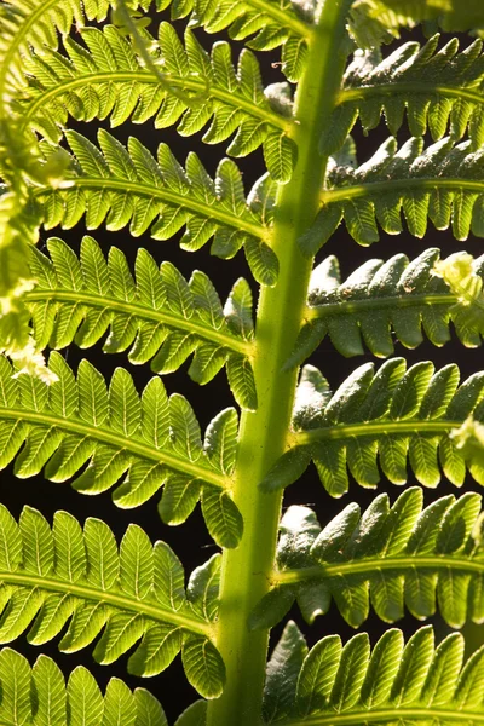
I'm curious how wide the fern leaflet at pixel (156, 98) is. 1 in.
